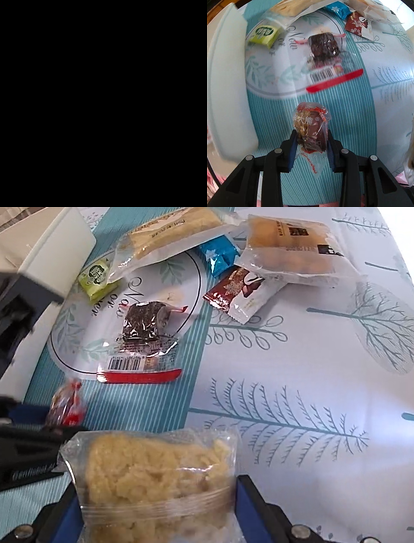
Q1. Estimate the camera's range to the surface at (112, 533). A rough figure will do.
A1. about 4 inches

Q2. Which object lies further away from the lens, the surface at (60, 492) or the pale yellow puffed cake at (155, 496)?
A2. the surface at (60, 492)

Q3. What's the distance from my viewpoint to the surface at (142, 333)? A rough figure will do.
A3. about 9 inches

